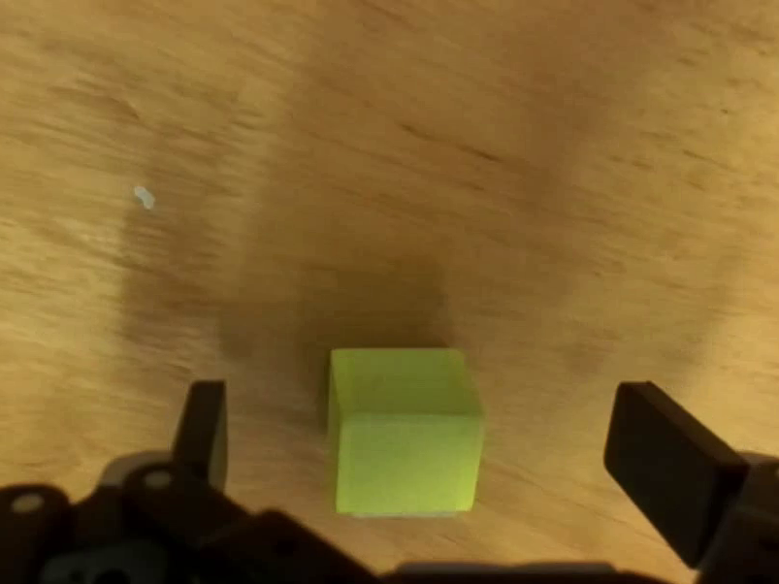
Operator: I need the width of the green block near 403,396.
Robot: 1.3 in
